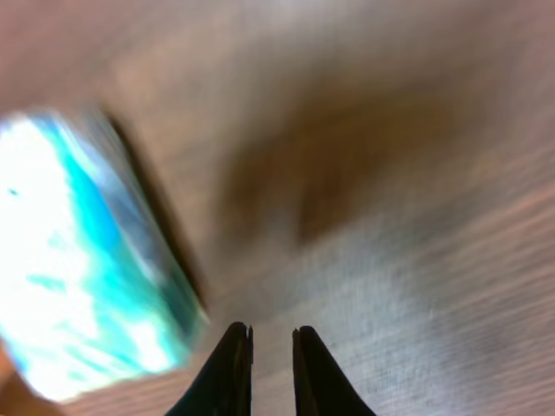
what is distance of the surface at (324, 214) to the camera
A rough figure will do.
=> About 11 centimetres.
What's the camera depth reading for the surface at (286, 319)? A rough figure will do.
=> About 12 centimetres.
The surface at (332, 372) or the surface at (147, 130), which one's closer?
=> The surface at (332, 372).
